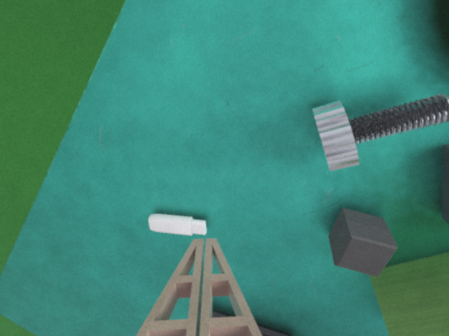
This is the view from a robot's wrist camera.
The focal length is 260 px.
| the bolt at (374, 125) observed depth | 14.0 cm. |
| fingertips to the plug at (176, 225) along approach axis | 8.3 cm. |
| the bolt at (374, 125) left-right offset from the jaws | Right 9.0 cm. |
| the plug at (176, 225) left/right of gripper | Left. |
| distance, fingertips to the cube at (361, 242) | 11.0 cm. |
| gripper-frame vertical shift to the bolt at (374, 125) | Up 3.7 cm. |
